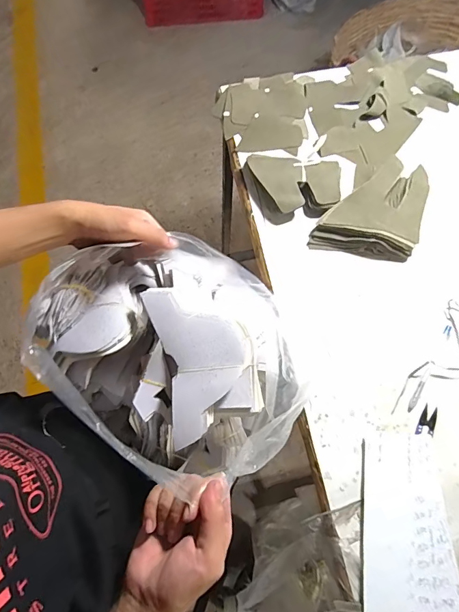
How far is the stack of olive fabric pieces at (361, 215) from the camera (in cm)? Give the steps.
Endpoints: (317, 222), (419, 240)
True span ~ 17.3 cm
Apparent span = sqrt((419 - 317)**2 + (240 - 222)**2) = 104 px
Focal length ~ 390 px
Depth = focal length * true span / apparent span = 390 * 17.3 / 104 = 64.9 cm
